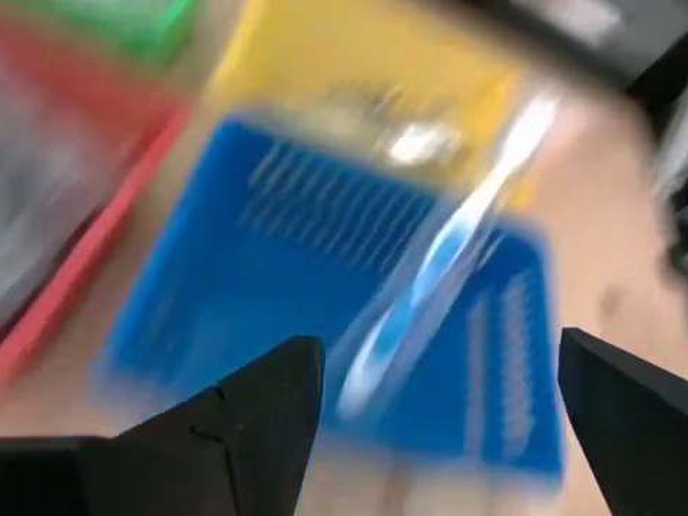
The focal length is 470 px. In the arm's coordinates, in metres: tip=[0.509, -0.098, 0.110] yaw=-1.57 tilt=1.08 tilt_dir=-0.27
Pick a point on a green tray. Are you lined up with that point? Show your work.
Green tray: pixel (144, 26)
Going straight down, the gripper lands at: (307, 456)
Offset right in the image ≈ -0.109 m
Offset up in the image ≈ 0.144 m
Image right, in the arm's axes = (cos(yaw), sin(yaw)) = (cos(-1.57), sin(-1.57)) = (0.001, -1.000)
Image up, in the arm's axes = (-sin(yaw), cos(yaw)) = (1.000, 0.001)
Move = offset right × image right + offset up × image up = -0.109 × (0.001, -1.000) + 0.144 × (1.000, 0.001) = (0.144, 0.109) m
Target = tip + move = (0.509, -0.098) + (0.144, 0.109) = (0.653, 0.011) m
Distance to move = √(0.144² + 0.109²) = 0.181 m
Lined up (within 0.02 m)? 0.181 ≥ 0.02, so no
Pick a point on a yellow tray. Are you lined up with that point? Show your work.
Yellow tray: pixel (310, 45)
Going straight down, the gripper lands at: (307, 456)
Offset right in the image ≈ -0.040 m
Offset up in the image ≈ 0.208 m
Image right, in the arm's axes = (cos(yaw), sin(yaw)) = (cos(-1.57), sin(-1.57)) = (0.001, -1.000)
Image up, in the arm's axes = (-sin(yaw), cos(yaw)) = (1.000, 0.001)
Move = offset right × image right + offset up × image up = -0.040 × (0.001, -1.000) + 0.208 × (1.000, 0.001) = (0.208, 0.040) m
Target = tip + move = (0.509, -0.098) + (0.208, 0.040) = (0.717, -0.058) m
Distance to move = √(0.208² + 0.040²) = 0.212 m
Lined up (within 0.02 m)? 0.212 ≥ 0.02, so no
